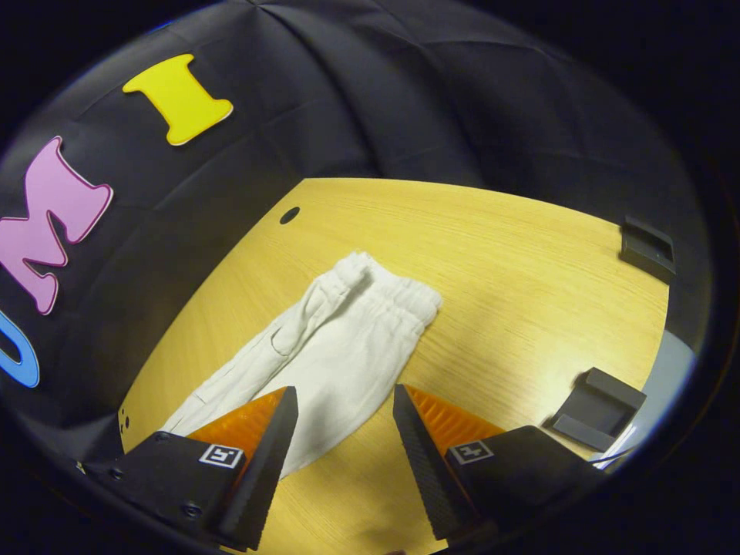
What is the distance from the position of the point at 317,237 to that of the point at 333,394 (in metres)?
0.28

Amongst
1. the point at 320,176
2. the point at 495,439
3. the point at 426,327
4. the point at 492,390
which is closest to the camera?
the point at 495,439

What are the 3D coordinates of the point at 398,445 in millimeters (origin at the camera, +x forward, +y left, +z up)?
(151, -28, -147)

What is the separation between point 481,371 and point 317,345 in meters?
0.16

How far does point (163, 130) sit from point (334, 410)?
0.64 m

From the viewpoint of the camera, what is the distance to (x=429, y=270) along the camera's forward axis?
0.24 meters

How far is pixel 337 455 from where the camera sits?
0.531ft

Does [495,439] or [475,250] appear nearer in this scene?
[495,439]

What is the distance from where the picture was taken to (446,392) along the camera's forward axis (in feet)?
0.53

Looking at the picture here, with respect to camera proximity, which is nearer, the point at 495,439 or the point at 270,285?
the point at 495,439

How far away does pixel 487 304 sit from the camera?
0.19 m

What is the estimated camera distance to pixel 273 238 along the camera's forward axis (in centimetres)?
47.4

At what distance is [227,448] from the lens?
5.6 cm

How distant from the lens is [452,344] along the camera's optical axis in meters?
0.18

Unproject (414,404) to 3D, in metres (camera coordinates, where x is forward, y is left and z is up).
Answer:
(0.112, -0.025, -0.074)

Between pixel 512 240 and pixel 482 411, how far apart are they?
170 mm

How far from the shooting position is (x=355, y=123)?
1.822ft

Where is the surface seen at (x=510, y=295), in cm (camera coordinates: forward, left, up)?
(18.2, -11.8, -1.6)

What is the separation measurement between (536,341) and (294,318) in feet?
0.72

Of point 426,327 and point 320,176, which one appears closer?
point 426,327

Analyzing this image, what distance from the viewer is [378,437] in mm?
163

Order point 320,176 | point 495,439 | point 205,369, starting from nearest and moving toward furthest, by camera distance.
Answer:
point 495,439 → point 205,369 → point 320,176

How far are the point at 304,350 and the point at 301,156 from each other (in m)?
0.61
